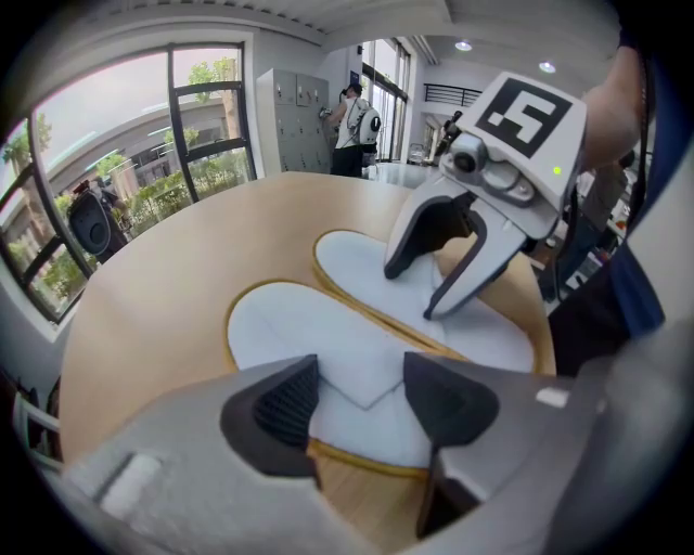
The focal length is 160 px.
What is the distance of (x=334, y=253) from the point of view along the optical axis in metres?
0.177

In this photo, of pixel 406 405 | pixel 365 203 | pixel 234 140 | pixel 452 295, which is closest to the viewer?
pixel 406 405

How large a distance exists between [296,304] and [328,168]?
2.630 m

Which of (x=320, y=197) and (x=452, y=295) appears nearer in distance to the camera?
(x=452, y=295)

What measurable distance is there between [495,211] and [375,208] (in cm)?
24.1

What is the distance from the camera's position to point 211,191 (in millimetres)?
1587

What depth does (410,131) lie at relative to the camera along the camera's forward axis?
14.534 ft

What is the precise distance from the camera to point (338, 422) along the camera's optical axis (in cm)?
7.4

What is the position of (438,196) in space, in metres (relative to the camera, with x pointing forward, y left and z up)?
(0.113, -0.069, 0.062)

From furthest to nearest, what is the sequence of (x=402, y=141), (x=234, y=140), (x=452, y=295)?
(x=402, y=141) > (x=234, y=140) > (x=452, y=295)

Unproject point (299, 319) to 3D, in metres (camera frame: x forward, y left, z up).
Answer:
(0.111, 0.037, -0.032)

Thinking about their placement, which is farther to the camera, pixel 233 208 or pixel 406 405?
pixel 233 208

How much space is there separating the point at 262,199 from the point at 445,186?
0.414m

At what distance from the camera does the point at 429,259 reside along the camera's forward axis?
0.515ft

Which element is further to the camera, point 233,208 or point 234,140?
point 234,140

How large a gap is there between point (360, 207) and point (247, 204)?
11.24 inches

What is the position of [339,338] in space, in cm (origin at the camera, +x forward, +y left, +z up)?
(10.5, 0.8, -4.3)

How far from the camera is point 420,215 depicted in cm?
12.6

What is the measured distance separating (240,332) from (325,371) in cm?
6.9

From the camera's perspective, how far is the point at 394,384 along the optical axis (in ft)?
0.288

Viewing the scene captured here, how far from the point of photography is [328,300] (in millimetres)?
120

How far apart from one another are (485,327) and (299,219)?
29.2 cm

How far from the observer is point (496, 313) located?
0.418 feet
